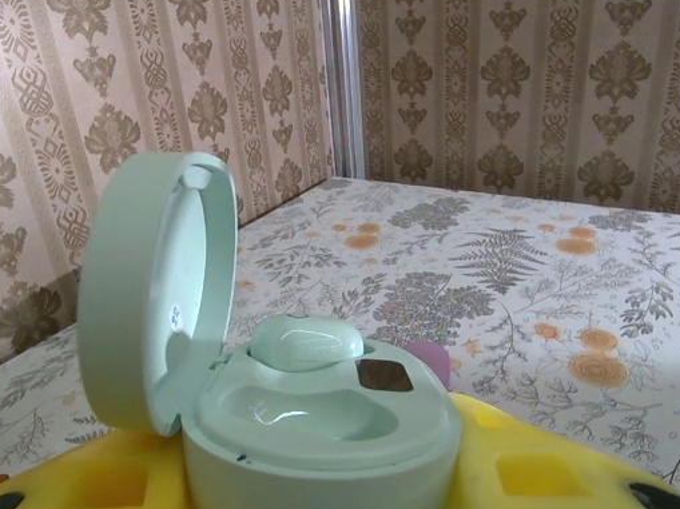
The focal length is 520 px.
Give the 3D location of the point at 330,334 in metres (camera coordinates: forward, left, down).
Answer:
(0.094, 0.002, 0.014)

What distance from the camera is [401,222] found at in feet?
2.23

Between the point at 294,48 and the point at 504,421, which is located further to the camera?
the point at 294,48

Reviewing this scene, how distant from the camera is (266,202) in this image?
76.6cm

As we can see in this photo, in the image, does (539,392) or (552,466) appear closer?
(552,466)

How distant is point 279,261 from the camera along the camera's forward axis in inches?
23.75

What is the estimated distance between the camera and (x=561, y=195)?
75.6 cm

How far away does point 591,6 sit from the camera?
0.64 metres

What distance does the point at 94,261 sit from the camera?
0.06 m

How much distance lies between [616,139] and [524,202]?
140 millimetres

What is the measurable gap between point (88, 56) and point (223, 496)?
540 mm

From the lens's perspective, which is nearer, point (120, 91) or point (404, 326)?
point (404, 326)

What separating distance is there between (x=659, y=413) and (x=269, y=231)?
1.542 ft

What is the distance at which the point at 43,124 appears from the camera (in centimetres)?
46.7

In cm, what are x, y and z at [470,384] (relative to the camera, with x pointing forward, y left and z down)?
(39.4, -9.7, 9.6)

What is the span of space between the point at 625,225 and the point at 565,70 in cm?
22.1

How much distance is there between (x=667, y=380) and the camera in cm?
38.4

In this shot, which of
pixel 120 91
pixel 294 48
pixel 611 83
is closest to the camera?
pixel 120 91

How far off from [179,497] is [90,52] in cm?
54.0

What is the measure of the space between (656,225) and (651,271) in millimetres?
124

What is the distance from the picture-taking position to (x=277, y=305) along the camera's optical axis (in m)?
0.52

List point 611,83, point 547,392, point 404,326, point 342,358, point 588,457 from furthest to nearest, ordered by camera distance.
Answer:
point 611,83
point 404,326
point 547,392
point 342,358
point 588,457

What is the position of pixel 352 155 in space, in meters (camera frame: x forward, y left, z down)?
(0.888, -0.020, -0.169)
